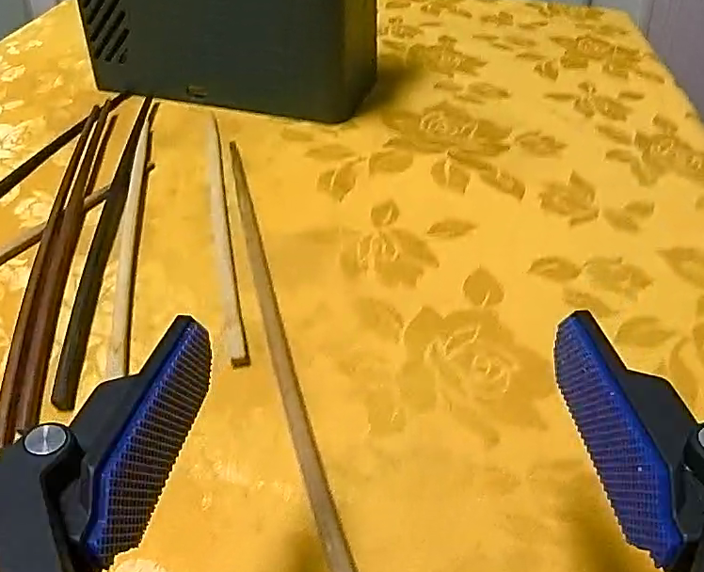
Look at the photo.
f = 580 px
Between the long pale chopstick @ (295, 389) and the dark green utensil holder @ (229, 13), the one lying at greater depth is the dark green utensil holder.
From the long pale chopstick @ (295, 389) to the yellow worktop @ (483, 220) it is 0.129 m.
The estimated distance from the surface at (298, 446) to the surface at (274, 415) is 0.017 m.
